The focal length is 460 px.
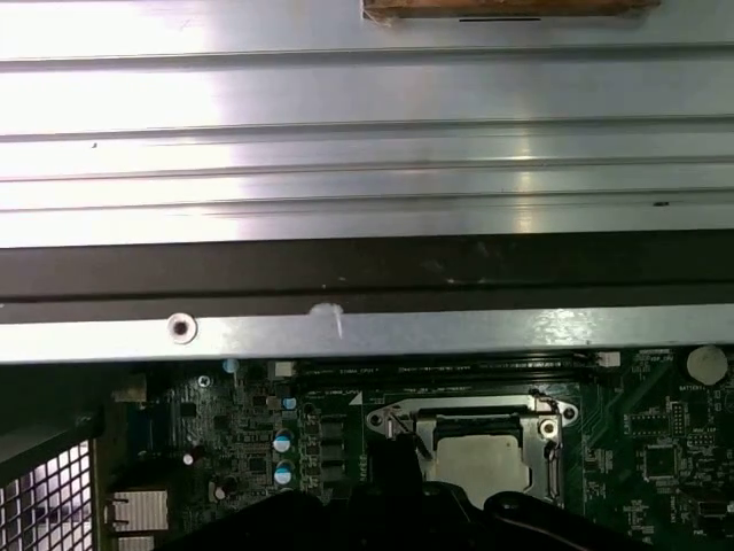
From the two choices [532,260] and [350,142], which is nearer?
[532,260]

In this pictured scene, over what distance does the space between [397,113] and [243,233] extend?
108mm

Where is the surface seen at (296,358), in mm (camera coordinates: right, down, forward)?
(-11, 13, 76)

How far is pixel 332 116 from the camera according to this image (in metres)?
0.247

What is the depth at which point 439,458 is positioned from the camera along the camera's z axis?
21.2cm

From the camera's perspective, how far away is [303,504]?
0.102m

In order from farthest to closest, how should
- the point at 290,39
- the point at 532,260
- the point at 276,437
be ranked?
the point at 290,39, the point at 276,437, the point at 532,260

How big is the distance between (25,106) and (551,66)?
0.285m

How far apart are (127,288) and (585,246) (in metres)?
0.073

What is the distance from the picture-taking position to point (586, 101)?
9.80 inches

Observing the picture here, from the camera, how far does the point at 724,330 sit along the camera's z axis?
0.235 feet

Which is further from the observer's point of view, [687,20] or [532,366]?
[687,20]

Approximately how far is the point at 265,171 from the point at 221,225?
39 millimetres

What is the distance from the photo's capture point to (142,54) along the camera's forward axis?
0.792ft

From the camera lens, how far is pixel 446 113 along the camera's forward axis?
248mm

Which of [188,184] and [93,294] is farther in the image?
[188,184]

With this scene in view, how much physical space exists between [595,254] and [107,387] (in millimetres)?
192

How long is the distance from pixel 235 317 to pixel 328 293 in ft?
0.049

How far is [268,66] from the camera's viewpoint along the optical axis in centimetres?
24.4

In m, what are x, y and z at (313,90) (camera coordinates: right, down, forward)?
(-0.028, -0.103, 0.246)

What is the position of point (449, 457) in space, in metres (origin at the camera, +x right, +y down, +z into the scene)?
(0.039, 0.083, 0.212)

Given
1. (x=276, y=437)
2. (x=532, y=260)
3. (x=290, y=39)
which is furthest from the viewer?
(x=290, y=39)

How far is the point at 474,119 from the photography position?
24.9 centimetres
